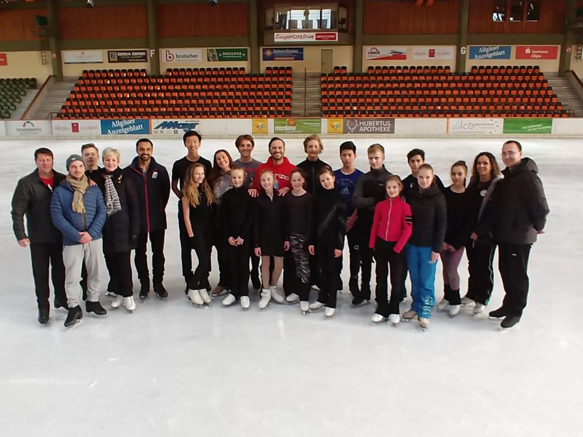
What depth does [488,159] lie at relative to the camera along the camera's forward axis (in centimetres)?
369

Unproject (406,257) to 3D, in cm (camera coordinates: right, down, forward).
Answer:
(90, 31, 370)

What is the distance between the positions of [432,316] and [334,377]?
1280 millimetres

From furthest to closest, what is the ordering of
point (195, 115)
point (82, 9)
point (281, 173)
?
point (82, 9)
point (195, 115)
point (281, 173)

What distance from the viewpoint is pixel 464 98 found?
2225cm

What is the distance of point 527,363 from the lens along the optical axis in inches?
125

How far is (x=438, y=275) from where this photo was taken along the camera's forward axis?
4.89m

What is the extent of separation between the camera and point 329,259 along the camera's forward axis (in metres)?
3.89

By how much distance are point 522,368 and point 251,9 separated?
24.3m

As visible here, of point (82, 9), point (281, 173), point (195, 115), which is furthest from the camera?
point (82, 9)

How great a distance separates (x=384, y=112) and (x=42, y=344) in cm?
1923

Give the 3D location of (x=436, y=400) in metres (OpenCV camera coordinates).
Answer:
(0.85, 1.07, 2.77)

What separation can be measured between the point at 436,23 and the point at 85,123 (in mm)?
17737

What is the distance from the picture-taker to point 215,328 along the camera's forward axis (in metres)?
3.69

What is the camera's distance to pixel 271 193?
3.96 metres

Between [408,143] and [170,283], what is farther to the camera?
[408,143]

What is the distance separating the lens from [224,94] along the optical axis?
23.2 meters

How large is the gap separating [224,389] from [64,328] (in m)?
1.61

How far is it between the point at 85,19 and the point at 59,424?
27.0 metres

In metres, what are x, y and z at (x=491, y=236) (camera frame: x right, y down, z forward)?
(1.58, 0.14, 3.72)

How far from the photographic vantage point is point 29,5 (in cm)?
2456

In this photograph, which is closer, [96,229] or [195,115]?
[96,229]

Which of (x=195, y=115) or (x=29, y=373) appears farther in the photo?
(x=195, y=115)
